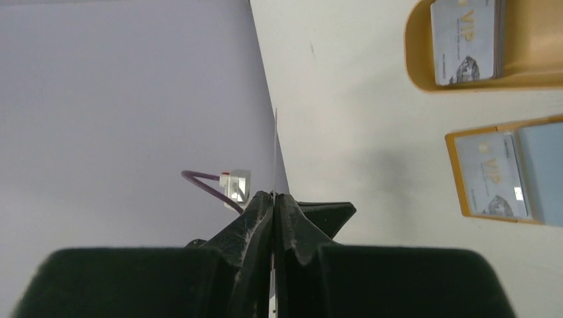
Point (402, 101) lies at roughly 402 millimetres from the camera.
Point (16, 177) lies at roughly 654 millimetres from the camera.
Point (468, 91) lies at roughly 301 millimetres from the camera.
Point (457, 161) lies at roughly 342 millimetres from the camera.
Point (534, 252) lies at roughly 292 millimetres from the camera.
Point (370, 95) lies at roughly 456 millimetres from the camera.
